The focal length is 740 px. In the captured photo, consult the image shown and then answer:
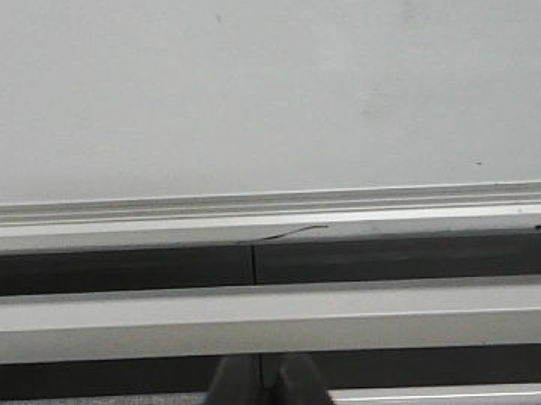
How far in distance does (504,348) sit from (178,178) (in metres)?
0.139

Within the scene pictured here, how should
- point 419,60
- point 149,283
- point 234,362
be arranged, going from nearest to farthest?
1. point 234,362
2. point 419,60
3. point 149,283

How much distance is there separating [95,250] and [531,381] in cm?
17.6

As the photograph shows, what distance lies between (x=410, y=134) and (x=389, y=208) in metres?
0.029

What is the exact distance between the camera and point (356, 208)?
246 millimetres

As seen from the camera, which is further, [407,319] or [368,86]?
[407,319]

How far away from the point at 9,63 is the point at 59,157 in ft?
0.108

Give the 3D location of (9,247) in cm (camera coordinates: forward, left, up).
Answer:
(25.4, 8.9, -1.5)

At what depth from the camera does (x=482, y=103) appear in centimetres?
22.3

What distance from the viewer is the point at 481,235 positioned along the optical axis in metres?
0.251

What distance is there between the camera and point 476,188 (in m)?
0.242

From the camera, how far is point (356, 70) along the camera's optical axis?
21.8 cm

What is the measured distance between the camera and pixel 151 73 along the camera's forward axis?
0.218 meters

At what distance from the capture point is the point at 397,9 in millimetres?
208

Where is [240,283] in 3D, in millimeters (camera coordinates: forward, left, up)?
(262, 11, -29)

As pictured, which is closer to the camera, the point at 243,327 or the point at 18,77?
the point at 18,77

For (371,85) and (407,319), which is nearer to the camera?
(371,85)

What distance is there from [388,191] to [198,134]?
6.4 cm

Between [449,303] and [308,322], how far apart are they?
0.172 feet

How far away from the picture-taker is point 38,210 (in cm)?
24.6

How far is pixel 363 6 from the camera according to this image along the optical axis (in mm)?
207

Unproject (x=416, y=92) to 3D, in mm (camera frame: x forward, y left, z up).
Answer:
(222, -44, 33)

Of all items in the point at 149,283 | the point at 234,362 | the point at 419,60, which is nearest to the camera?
the point at 234,362
